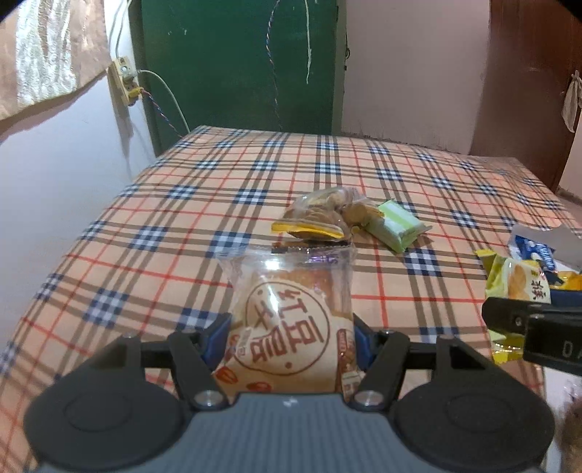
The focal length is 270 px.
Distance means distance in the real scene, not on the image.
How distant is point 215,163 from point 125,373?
40.7cm

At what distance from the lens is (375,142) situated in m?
0.50

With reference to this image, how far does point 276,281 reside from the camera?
0.393 feet

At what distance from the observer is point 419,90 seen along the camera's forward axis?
1.17 meters

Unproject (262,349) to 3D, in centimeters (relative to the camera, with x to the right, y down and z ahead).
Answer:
(-1.0, 3.7, 9.9)

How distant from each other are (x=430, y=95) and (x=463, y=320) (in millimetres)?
1492

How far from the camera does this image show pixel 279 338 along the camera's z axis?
0.331 ft

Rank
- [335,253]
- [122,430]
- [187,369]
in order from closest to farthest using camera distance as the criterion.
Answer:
[122,430]
[187,369]
[335,253]

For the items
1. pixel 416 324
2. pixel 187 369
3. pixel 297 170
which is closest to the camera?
pixel 187 369

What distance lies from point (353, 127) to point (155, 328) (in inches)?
59.49

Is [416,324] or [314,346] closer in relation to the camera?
[314,346]

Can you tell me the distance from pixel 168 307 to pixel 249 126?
0.63m

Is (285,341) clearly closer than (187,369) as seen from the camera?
No

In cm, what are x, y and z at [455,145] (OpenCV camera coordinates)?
(101.8, -66.7, 133.8)

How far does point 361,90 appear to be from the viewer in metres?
1.23

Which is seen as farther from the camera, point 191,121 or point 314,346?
point 191,121

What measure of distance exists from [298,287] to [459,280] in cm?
20.3

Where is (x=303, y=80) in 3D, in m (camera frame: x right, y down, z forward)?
(0.035, -0.448, 0.595)

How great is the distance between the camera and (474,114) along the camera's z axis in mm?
1169

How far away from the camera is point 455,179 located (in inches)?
15.72

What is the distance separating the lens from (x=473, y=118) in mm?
1190

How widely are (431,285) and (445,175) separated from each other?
0.28 meters

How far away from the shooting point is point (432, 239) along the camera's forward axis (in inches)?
10.98
